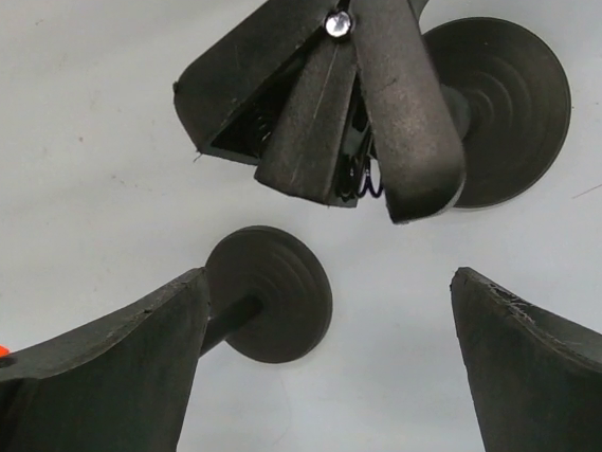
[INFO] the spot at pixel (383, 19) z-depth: 6.7cm
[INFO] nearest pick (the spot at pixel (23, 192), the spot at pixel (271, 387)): the spot at pixel (271, 387)
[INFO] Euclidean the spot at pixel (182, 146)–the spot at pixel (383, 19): 32.1cm
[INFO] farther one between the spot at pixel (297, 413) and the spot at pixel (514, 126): the spot at pixel (297, 413)
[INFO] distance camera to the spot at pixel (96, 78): 39.4cm
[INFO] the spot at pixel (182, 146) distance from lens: 36.9cm
